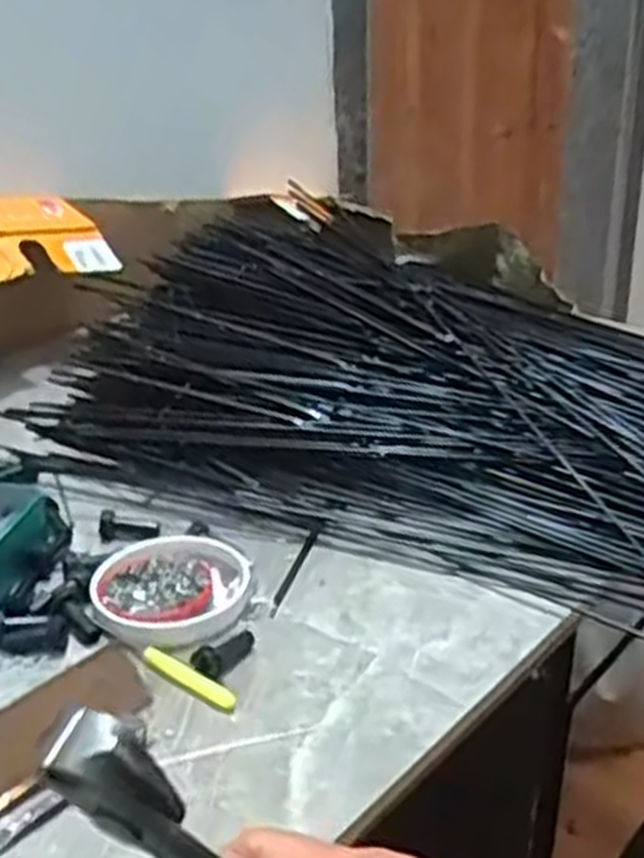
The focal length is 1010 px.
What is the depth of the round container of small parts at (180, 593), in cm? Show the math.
Opposite edges: (87, 591), (253, 590)
Actual size ≈ 9.7 cm
Size in pixels = √((253 - 87)² + (591 - 590)²) = 166 px
Distance = focal length × actual size / size in pixels = 1010 × 9.7 / 166 = 59.0 cm
